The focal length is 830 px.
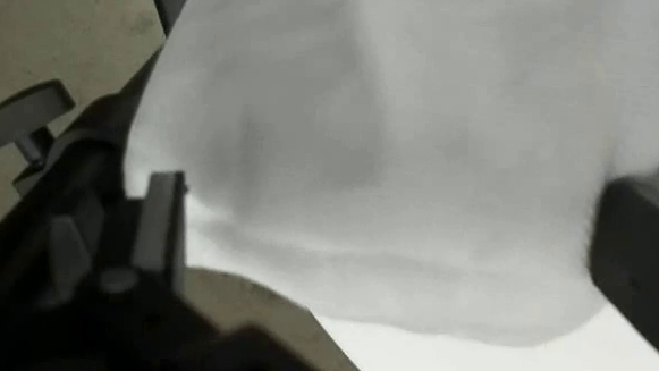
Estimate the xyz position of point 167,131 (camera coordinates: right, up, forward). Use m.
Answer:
(-0.039, 0.013, 0.198)

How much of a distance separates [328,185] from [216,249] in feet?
0.106

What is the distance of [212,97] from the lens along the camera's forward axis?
0.642ft

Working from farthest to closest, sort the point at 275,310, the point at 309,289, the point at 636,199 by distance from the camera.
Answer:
the point at 275,310 → the point at 309,289 → the point at 636,199

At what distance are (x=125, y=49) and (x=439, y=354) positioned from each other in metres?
0.932

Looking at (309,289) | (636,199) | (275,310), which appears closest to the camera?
(636,199)

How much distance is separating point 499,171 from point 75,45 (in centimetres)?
127.3

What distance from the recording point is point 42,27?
4.355 feet

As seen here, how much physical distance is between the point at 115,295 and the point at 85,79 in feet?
4.342

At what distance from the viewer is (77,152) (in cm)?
25.9

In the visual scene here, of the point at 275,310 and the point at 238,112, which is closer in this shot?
the point at 238,112

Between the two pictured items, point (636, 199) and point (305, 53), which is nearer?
point (636, 199)

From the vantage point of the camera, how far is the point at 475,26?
0.173 meters

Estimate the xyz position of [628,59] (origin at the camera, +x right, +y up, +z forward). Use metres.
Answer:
(0.055, 0.024, 0.161)

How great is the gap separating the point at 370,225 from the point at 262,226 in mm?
25

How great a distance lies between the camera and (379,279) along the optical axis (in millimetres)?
180

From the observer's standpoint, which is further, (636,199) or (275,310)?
(275,310)

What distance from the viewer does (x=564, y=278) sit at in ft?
0.568

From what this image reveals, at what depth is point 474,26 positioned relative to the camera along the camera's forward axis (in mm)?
173

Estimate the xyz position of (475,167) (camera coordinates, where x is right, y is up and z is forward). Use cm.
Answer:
(2.9, 0.4, 17.1)

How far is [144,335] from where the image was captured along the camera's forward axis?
0.106 m

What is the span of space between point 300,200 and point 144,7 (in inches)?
46.16

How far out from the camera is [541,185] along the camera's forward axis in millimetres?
167
